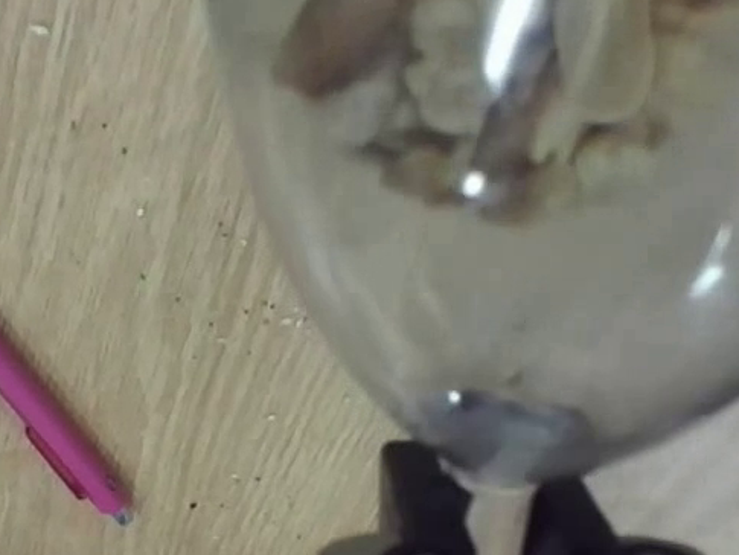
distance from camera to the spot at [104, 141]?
It's roughly 30.0 cm from the lens.
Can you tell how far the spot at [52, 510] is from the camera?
Roughly 38.8 cm.
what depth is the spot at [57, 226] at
The camera is 31.4 cm from the spot at [57, 226].
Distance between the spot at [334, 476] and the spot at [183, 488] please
About 5.4 cm.
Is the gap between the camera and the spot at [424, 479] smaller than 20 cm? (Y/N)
Y.
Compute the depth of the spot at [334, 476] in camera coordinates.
Approximately 39.2 cm.
